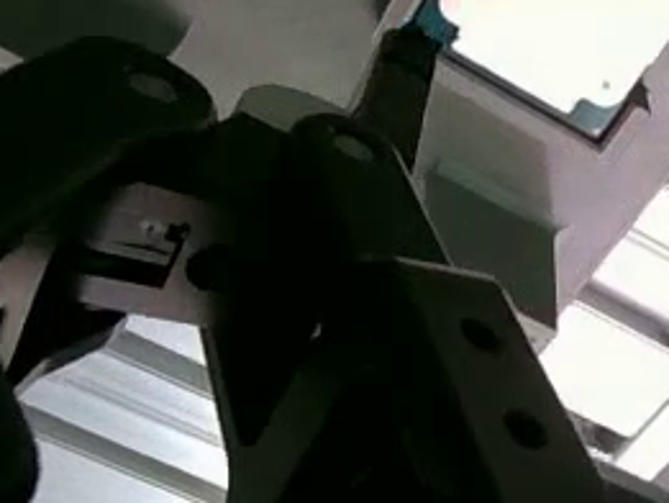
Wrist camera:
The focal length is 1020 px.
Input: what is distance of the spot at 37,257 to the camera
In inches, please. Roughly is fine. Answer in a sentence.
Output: From where the picture was taken, the spot at 37,257 is about 4 inches away.
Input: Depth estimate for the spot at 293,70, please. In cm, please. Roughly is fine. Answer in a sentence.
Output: The estimated depth of the spot at 293,70 from the camera is 23 centimetres.
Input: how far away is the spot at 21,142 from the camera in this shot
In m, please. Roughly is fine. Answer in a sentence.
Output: The estimated depth of the spot at 21,142 from the camera is 0.10 metres.
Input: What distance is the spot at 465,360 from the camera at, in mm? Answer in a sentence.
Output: The z-distance from the camera to the spot at 465,360 is 86 millimetres.
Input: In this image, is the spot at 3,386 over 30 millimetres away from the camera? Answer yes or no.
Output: yes
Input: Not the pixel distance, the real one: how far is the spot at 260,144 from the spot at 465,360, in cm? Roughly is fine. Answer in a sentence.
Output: Between the spot at 260,144 and the spot at 465,360, the distance is 4 centimetres.
